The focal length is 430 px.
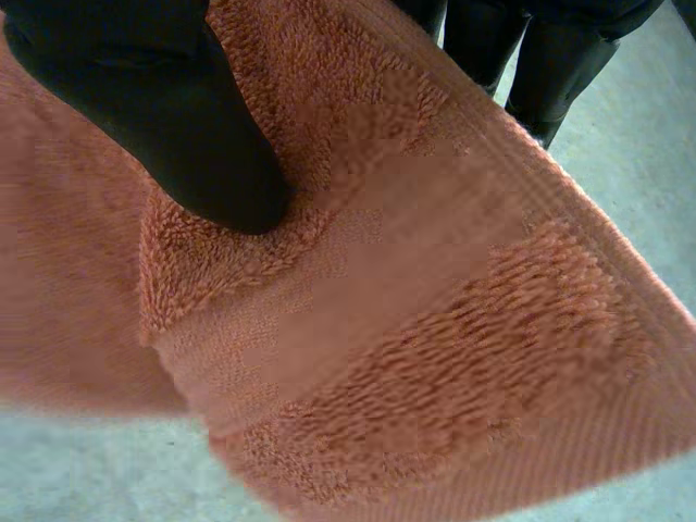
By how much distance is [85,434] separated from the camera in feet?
1.570

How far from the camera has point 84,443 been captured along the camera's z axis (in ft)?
1.565

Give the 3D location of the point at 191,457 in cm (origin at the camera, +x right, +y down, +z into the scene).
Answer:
(-18.2, 23.9, 50.8)

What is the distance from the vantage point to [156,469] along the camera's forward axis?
494 millimetres

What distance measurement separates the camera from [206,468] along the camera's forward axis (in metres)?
0.510

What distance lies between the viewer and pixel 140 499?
0.484 m

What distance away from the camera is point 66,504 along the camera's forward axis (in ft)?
1.517

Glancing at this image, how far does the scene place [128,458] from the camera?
48.8 cm

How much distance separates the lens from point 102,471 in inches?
18.81

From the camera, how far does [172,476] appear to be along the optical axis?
0.498 metres
